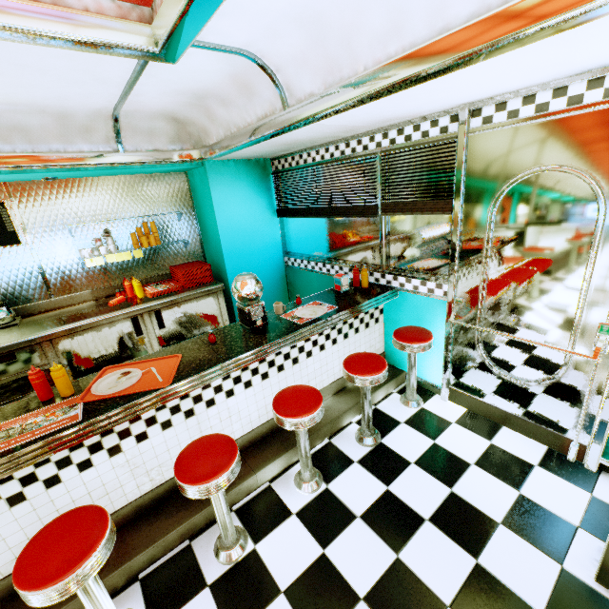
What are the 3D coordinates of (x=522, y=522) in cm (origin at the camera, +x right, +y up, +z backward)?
(147, -147, -204)

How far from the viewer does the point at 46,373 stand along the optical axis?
11.8 feet

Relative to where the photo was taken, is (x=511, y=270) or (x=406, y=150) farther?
(x=406, y=150)

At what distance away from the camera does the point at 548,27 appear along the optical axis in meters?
1.08

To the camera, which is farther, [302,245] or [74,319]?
[302,245]

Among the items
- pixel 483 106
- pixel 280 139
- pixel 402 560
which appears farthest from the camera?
pixel 280 139

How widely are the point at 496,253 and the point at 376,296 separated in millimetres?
1084

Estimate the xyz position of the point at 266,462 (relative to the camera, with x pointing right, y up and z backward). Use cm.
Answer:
(-31, -132, -253)

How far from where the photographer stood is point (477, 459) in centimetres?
253

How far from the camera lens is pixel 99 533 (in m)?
1.44

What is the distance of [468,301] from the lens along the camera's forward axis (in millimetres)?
2736

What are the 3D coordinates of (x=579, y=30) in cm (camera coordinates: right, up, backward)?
(110, 110, -122)

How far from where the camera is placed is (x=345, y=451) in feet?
9.00

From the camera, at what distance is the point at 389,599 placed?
1.75 meters

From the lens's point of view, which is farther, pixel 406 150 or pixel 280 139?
pixel 280 139

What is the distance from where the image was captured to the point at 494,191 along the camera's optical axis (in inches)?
91.7

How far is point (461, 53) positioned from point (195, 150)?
2995 mm

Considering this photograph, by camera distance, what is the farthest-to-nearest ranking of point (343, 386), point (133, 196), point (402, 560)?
point (133, 196)
point (343, 386)
point (402, 560)

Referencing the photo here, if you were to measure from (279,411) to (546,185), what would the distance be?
2.42 metres

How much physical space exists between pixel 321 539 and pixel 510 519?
51.1 inches

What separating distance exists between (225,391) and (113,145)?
2764 millimetres

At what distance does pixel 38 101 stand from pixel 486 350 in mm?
4320

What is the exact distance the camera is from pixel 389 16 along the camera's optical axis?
1440 mm
